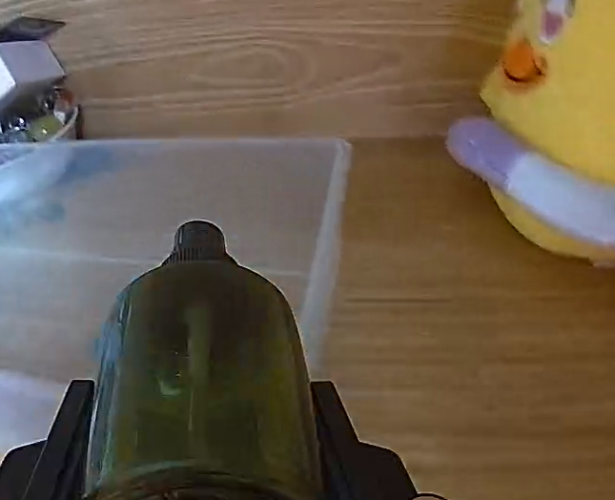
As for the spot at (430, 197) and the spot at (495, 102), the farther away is the spot at (430, 197).
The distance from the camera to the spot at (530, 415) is 23.8 cm.
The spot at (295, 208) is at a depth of 30.4 cm.
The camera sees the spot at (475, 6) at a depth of 35.1 cm.
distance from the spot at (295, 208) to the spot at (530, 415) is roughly 15.5 cm
